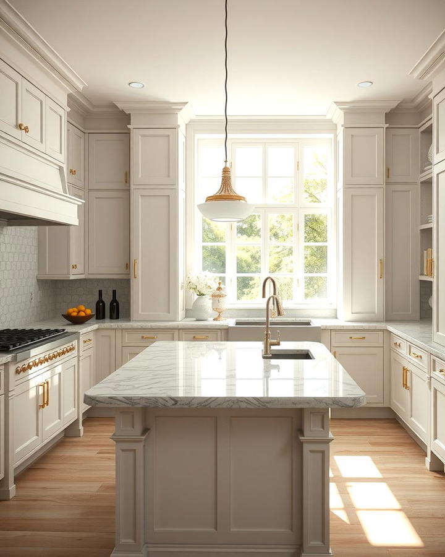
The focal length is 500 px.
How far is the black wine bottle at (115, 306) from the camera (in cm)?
501.6
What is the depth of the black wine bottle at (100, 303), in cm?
500.8
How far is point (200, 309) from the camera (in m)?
4.926
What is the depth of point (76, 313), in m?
4.527
